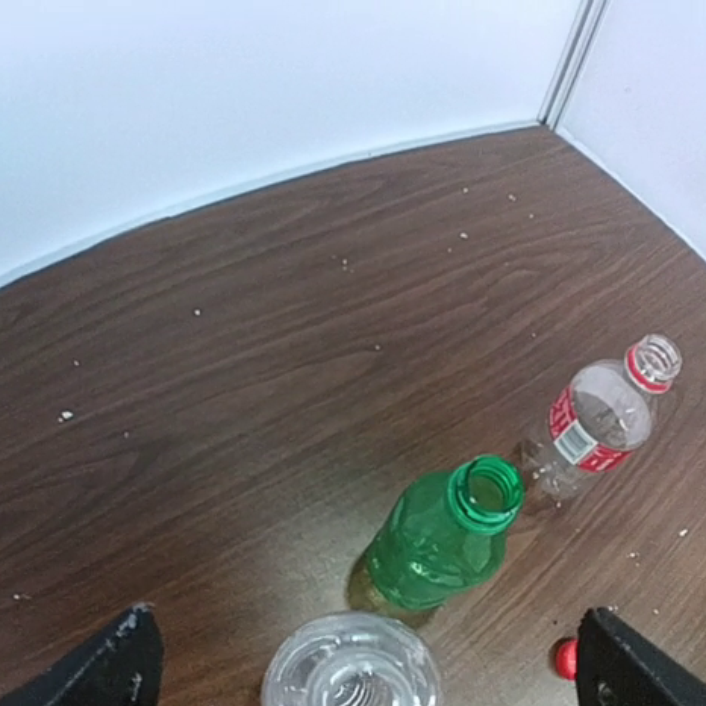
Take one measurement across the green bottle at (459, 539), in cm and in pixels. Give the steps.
Physical size ~ 5.8 cm
Edge pixels: (398, 500), (499, 565)
Size in pixels = sqrt((499 - 398)**2 + (565 - 500)**2) = 120 px
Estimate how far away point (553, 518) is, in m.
0.355
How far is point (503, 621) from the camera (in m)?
0.309
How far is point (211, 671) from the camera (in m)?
0.270
